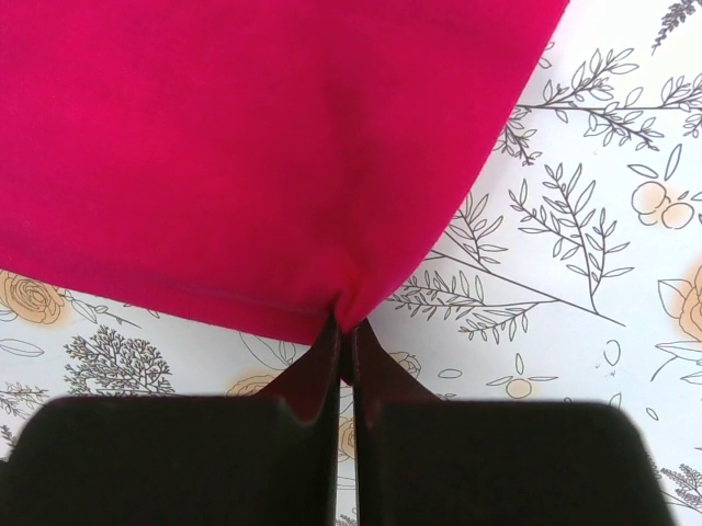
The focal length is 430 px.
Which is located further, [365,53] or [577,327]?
[577,327]

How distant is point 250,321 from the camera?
15.2cm

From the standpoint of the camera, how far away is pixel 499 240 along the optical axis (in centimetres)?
13.2

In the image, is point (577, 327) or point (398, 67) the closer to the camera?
point (398, 67)

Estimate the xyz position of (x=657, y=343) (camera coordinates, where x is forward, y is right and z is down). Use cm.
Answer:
(14.1, 10.1, 2.5)

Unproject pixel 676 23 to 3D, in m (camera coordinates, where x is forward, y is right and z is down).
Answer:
(0.103, 0.078, -0.059)

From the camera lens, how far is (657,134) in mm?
114

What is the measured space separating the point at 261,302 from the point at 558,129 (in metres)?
0.105

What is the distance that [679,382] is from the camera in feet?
0.481

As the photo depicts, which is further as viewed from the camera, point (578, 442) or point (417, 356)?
point (417, 356)

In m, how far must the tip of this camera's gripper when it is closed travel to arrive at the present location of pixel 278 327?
0.025

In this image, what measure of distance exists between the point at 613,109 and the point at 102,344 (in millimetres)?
195

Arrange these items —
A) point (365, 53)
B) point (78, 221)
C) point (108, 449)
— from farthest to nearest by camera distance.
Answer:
point (78, 221) > point (365, 53) > point (108, 449)

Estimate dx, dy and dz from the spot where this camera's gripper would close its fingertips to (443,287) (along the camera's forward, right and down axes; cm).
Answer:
(-0.7, 3.2, -1.3)

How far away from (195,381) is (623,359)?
0.160 meters

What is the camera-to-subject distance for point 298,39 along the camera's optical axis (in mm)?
111

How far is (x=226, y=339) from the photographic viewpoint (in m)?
0.164

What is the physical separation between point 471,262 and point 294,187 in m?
0.060

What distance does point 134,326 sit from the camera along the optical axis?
6.56 inches

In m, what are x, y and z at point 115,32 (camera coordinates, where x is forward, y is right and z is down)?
(0.115, -0.064, -0.064)

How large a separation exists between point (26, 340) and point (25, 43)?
11.9 cm

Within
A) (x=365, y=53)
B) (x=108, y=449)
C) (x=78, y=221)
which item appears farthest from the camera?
(x=78, y=221)

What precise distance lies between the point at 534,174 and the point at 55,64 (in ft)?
0.458

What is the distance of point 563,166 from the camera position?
0.120m

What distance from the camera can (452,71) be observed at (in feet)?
0.364

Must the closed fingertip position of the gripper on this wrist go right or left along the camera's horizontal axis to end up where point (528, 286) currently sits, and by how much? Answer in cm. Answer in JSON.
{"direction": "right", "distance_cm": 5.8}

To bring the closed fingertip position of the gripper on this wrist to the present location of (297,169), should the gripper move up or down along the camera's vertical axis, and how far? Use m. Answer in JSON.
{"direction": "up", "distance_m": 0.048}
